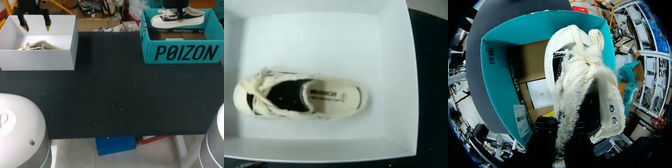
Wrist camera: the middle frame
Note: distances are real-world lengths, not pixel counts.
distance from point (298,28) to point (422,147): 410 mm.
point (232,11) depth value: 310 mm.
farther of point (298,28) and point (399,19): Point (298,28).
depth at point (422,147): 344 mm.
estimated 3D distance, point (232,11) to point (441,94): 553 mm.
spatial distance point (357,16) to point (399,19): 135 mm.
viewer distance to point (441,94): 367 mm.
depth reading for point (357,16): 375 mm.
